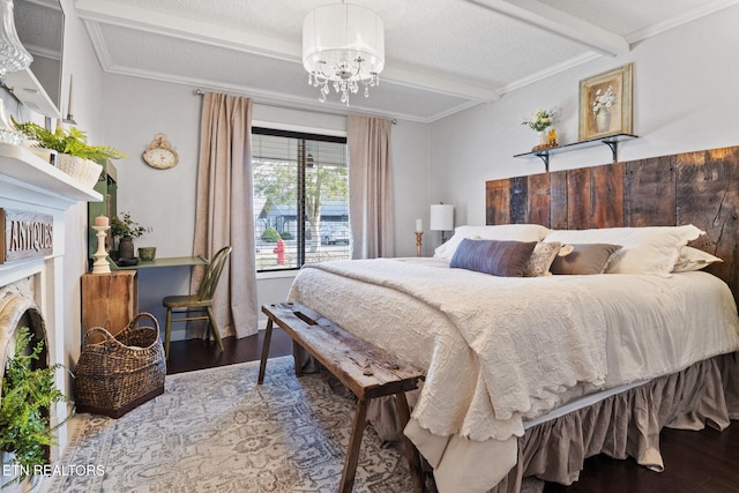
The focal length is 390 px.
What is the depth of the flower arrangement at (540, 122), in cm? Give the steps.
Edges: (529, 128), (556, 111)
Physical size ≈ 27.8 cm
Apparent size = √((556 - 529)² + (128 - 111)²) = 32 px
Depth = focal length · physical size / apparent size = 390 · 27.8 / 32 = 338.8 cm
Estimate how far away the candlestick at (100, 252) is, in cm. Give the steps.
Edges: (102, 226), (101, 274)
Physical size ≈ 31.2 cm
Apparent size = √((102 - 101)² + (274 - 226)²) = 48 px
Depth = focal length · physical size / apparent size = 390 · 31.2 / 48 = 253.5 cm
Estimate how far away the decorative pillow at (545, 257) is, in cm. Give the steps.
Edges: (523, 276), (562, 243)
Physical size ≈ 31.8 cm
Apparent size = √((562 - 523)² + (276 - 243)²) = 51 px
Depth = focal length · physical size / apparent size = 390 · 31.8 / 51 = 243.2 cm
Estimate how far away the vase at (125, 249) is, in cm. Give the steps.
Edges: (126, 236), (126, 259)
Physical size ≈ 18.0 cm
Apparent size = 259 - 236 = 23 px
Depth = focal length · physical size / apparent size = 390 · 18.0 / 23 = 305.2 cm
